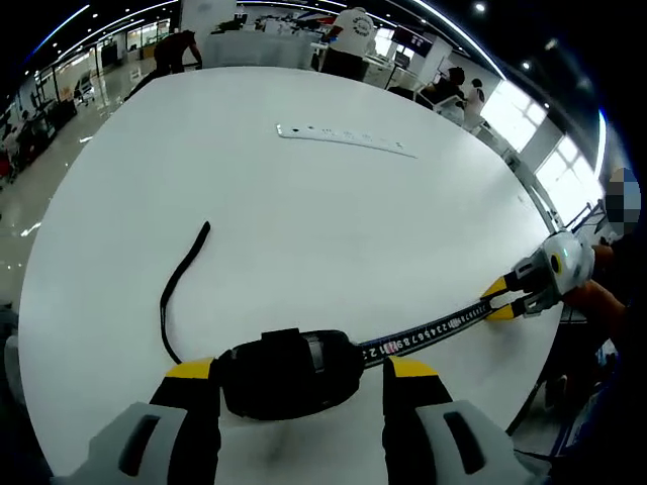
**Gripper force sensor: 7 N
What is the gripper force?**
The gripper force is 7 N.

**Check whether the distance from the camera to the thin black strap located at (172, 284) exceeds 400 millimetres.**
Nope.

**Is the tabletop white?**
Yes, it's white.

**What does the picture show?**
A gripper with yellow-tipped fingers is at a black tape measure on a white table while another gripper holds the end of the tape, with people in a large room behind.

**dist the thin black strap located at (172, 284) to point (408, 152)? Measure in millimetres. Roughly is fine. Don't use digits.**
Four hundred eighty-four millimetres.

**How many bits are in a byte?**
Eight bits.

